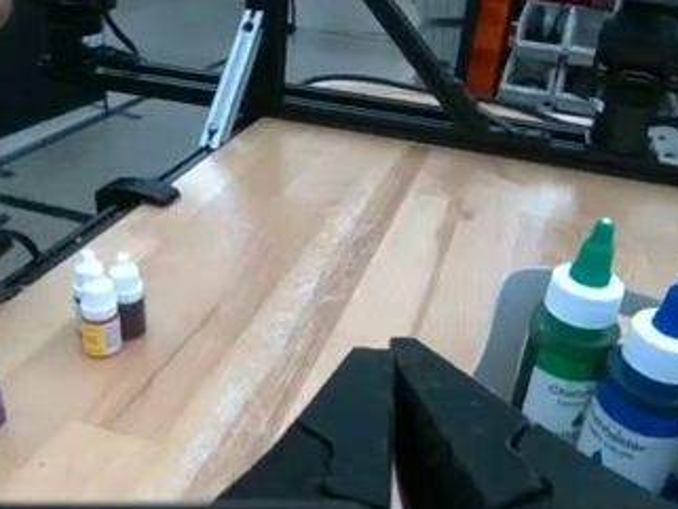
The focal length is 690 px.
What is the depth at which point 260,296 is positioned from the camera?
16.61 inches

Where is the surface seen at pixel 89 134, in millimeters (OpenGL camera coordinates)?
(-1093, 528, -2968)

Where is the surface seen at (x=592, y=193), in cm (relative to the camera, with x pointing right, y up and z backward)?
(22.2, 5.4, -60.5)

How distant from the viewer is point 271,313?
40.7 centimetres

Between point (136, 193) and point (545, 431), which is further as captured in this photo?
point (136, 193)

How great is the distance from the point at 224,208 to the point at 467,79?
216.2cm

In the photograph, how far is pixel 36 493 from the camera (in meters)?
0.28

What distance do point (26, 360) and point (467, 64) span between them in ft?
7.78

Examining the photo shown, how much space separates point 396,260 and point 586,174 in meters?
0.27

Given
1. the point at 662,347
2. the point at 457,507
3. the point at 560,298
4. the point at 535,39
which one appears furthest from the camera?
the point at 535,39

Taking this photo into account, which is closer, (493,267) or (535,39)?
(493,267)

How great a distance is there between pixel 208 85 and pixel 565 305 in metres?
0.57

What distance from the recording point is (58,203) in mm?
2373

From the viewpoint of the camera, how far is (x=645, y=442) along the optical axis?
251mm

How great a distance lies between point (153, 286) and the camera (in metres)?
0.42

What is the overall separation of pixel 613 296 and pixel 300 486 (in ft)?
0.74

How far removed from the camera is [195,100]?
2.472ft

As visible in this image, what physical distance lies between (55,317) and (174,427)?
116 millimetres

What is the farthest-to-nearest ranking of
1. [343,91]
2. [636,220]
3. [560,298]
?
[343,91]
[636,220]
[560,298]

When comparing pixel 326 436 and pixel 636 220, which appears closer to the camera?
pixel 326 436

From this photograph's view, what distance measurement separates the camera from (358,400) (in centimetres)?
8.1

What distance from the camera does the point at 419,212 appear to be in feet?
1.78

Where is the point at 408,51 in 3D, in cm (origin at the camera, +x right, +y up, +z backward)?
(6.6, 19.4, -65.4)
